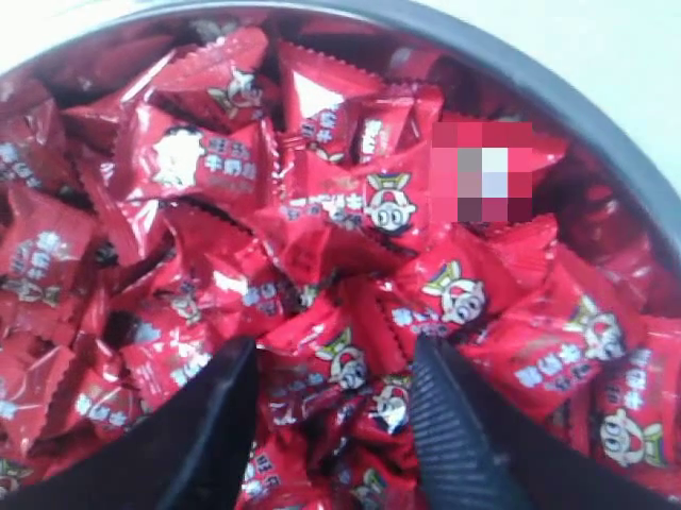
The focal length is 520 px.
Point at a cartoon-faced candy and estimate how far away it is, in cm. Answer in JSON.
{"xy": [462, 294], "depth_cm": 12.5}
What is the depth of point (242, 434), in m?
0.10
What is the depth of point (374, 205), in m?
0.13
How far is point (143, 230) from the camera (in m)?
0.14
